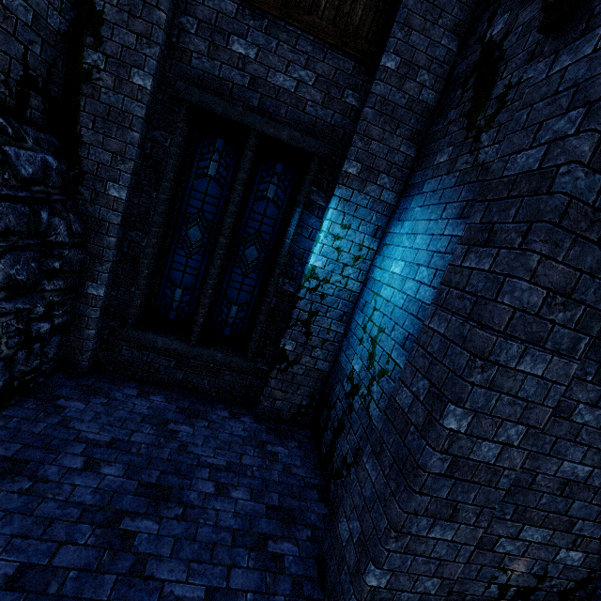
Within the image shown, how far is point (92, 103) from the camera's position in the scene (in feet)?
13.0

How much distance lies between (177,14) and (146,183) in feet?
7.42

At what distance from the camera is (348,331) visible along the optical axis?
5266 millimetres

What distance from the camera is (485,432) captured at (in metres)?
2.19

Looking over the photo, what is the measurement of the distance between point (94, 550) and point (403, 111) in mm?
6260

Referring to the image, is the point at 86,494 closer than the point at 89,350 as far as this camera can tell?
Yes

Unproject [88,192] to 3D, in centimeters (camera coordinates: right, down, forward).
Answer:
(-296, -152, 420)

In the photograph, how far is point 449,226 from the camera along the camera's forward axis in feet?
11.0

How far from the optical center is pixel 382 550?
238cm

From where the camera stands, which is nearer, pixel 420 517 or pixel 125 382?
pixel 420 517

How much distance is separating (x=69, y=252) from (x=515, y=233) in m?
5.08

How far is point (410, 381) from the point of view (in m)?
2.66

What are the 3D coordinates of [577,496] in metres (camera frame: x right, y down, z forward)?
(2.65, 1.88, 2.88)

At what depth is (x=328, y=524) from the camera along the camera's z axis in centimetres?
374

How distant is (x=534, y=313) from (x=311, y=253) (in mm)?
3347

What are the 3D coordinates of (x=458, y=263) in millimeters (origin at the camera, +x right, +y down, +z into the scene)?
(1343, -315, 2551)

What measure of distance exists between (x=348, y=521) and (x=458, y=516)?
3.47ft

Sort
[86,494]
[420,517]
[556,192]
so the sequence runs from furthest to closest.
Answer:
1. [86,494]
2. [420,517]
3. [556,192]

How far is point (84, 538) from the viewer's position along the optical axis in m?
2.72

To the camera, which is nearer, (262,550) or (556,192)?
(556,192)

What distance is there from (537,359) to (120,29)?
576cm

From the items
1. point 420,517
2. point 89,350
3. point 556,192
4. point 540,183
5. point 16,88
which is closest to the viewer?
point 556,192

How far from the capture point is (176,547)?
2.92m
